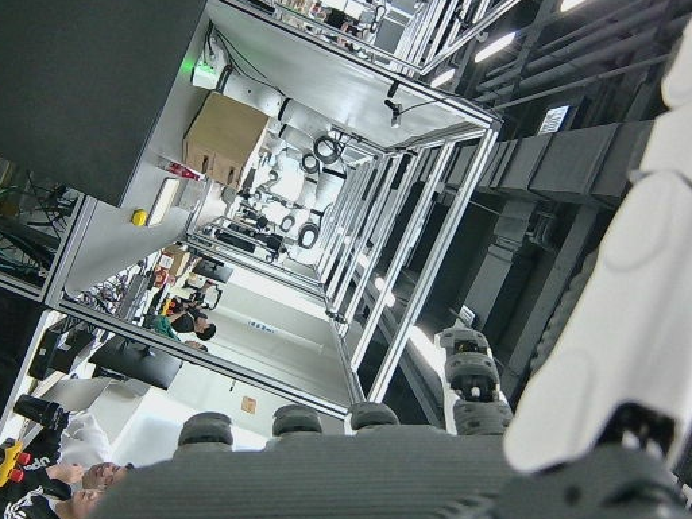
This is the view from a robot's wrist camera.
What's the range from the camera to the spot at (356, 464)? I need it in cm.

I'd estimate 10.3cm.

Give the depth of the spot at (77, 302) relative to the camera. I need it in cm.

I'd estimate 213.5cm.

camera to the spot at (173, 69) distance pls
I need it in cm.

62.2cm.

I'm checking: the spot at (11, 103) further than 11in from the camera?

Yep.

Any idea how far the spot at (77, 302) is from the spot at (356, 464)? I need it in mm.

Approximately 2237mm.

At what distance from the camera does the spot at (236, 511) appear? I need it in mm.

Somewhere near 94mm.

